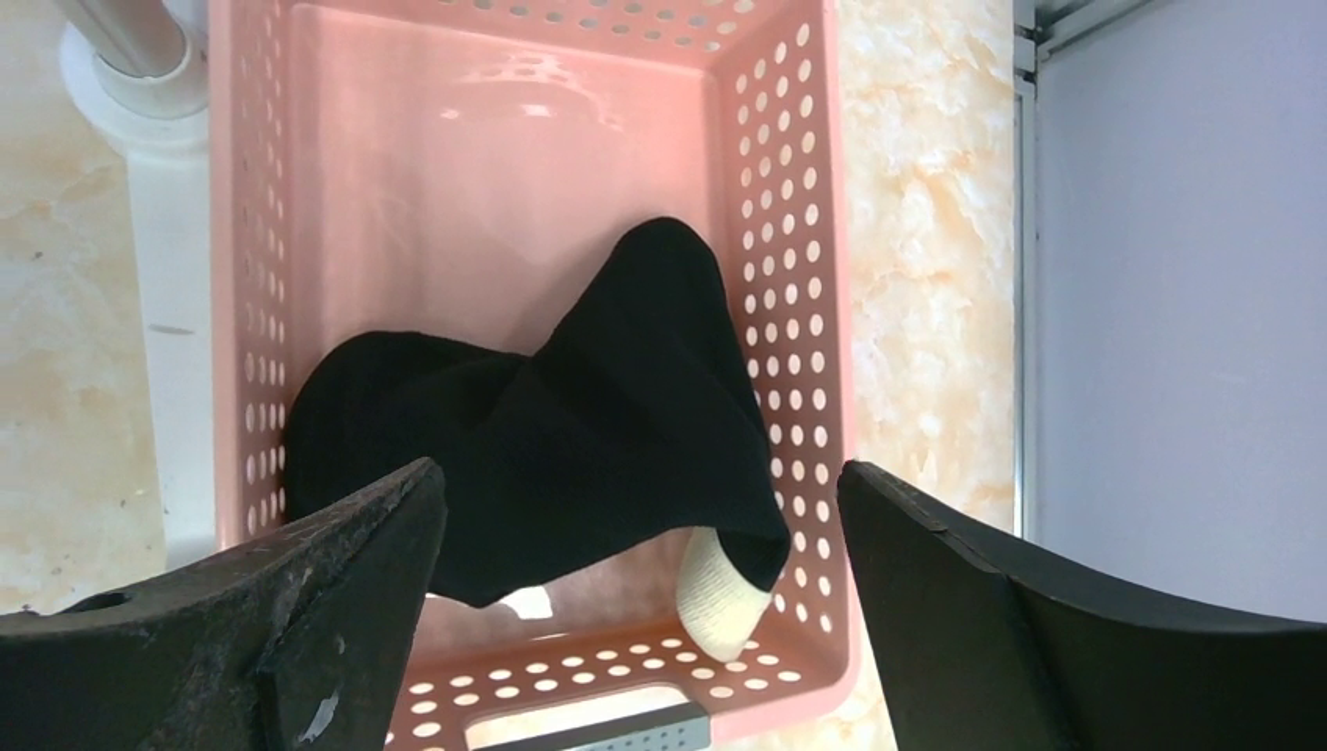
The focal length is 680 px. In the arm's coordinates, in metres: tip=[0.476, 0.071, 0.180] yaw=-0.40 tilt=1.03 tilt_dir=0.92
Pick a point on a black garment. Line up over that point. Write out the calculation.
Black garment: pixel (596, 445)
Going straight down, the gripper lands at: (559, 467)
Offset right in the image ≈ 0.012 m
Offset up in the image ≈ 0.007 m
Image right, in the arm's axes = (cos(yaw), sin(yaw)) = (cos(-0.40), sin(-0.40)) = (0.921, -0.389)
Image up, in the arm's axes = (-sin(yaw), cos(yaw)) = (0.389, 0.921)
Move = offset right × image right + offset up × image up = 0.012 × (0.921, -0.389) + 0.007 × (0.389, 0.921) = (0.014, 0.002) m
Goal = tip + move = (0.476, 0.071) + (0.014, 0.002) = (0.490, 0.073) m
Distance to move = √(0.014² + 0.002²) = 0.014 m
Lined up already (within 0.02 m)? 0.014 < 0.02, so yes
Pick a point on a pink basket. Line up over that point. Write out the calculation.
Pink basket: pixel (454, 136)
Going straight down, the gripper lands at: (559, 467)
Offset right in the image ≈ -0.031 m
Offset up in the image ≈ 0.139 m
Image right, in the arm's axes = (cos(yaw), sin(yaw)) = (cos(-0.40), sin(-0.40)) = (0.921, -0.389)
Image up, in the arm's axes = (-sin(yaw), cos(yaw)) = (0.389, 0.921)
Move = offset right × image right + offset up × image up = -0.031 × (0.921, -0.389) + 0.139 × (0.389, 0.921) = (0.026, 0.140) m
Goal = tip + move = (0.476, 0.071) + (0.026, 0.140) = (0.502, 0.211) m
Distance to move = √(0.026² + 0.140²) = 0.142 m
Lined up already (within 0.02 m)? 0.142 ≥ 0.02, so no
